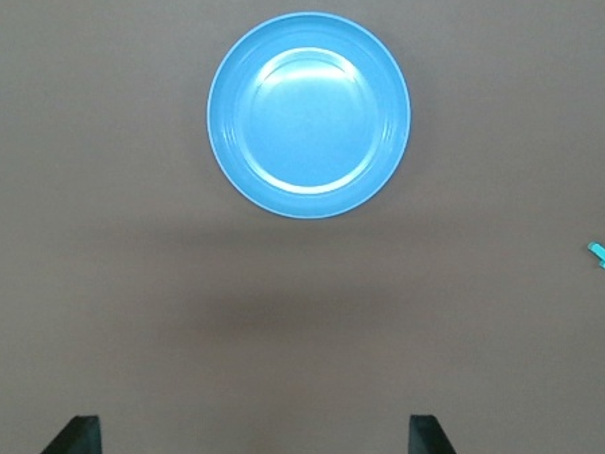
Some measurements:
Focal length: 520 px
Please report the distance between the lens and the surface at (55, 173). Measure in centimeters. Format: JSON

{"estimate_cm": 54}

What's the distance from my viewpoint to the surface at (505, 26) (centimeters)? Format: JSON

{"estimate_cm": 51}

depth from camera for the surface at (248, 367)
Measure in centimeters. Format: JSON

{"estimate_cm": 59}

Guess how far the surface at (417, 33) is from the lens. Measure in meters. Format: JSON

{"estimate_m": 0.51}

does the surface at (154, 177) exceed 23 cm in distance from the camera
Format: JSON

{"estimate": true}

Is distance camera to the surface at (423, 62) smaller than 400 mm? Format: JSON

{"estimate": false}

